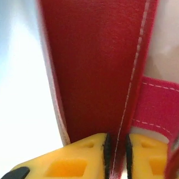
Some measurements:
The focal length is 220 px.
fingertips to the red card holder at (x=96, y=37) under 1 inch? no
